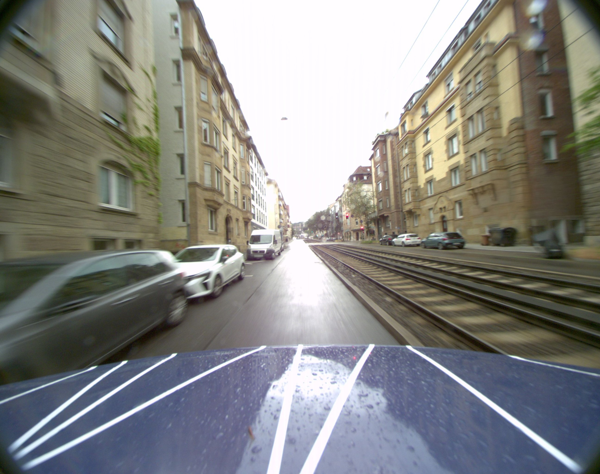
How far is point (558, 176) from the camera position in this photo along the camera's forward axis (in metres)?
15.3

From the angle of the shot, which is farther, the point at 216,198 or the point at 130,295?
the point at 216,198

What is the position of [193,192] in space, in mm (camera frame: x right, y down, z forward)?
(-7334, -3184, 14324)

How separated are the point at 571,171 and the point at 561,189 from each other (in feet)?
4.96

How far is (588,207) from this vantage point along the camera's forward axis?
11.7m

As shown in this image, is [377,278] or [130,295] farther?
[377,278]

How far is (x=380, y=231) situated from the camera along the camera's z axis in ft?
144

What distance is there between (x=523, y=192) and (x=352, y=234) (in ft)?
168

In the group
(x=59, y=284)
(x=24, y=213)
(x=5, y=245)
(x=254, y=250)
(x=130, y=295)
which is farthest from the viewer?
(x=254, y=250)

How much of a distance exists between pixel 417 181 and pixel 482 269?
22957 mm

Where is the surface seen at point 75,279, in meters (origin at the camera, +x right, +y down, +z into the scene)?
(-2.55, 0.45, 2.38)

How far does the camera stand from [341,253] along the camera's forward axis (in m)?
19.4

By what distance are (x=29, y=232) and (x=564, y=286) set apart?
13845 millimetres

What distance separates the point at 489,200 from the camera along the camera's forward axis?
708 inches

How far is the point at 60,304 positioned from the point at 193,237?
12.0 metres

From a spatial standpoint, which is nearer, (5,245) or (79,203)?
(5,245)

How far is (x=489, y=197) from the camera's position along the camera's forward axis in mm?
17989

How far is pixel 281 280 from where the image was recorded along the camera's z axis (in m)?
8.58

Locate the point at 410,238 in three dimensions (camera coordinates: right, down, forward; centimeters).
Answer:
(1176, -7, 2264)

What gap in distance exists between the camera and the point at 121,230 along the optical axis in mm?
8189

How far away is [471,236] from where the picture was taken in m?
19.7

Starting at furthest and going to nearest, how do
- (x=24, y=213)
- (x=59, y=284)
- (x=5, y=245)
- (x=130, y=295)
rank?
(x=24, y=213) → (x=5, y=245) → (x=130, y=295) → (x=59, y=284)

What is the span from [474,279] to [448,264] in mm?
2366
